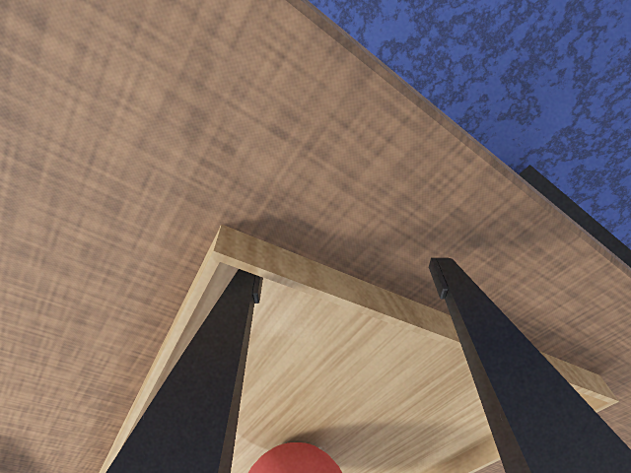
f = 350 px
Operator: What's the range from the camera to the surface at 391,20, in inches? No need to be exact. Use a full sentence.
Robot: The distance from the camera to the surface at 391,20 is 29 in.
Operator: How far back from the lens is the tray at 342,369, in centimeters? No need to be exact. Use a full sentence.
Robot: The tray at 342,369 lies at roughly 18 cm from the camera.
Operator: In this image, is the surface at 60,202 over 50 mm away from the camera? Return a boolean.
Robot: True
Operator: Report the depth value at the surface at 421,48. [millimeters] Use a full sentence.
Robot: The camera sees the surface at 421,48 at a depth of 763 mm.
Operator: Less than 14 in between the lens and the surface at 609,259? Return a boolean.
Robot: True
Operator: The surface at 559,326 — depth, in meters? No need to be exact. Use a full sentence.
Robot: In camera coordinates, the surface at 559,326 has a depth of 0.17 m.
